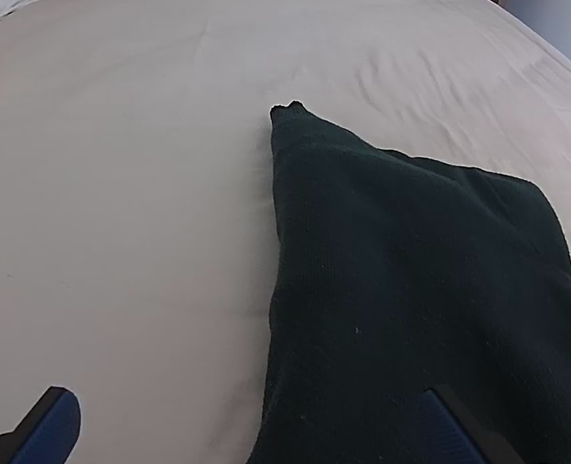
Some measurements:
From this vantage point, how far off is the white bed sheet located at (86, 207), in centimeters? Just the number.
31.2

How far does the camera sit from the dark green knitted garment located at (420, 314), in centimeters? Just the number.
23.5

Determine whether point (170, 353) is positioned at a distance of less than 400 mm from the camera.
Yes

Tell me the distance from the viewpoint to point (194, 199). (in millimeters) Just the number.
326

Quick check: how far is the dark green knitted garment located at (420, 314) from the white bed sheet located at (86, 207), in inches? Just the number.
10.5

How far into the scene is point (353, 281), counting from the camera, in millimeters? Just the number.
247

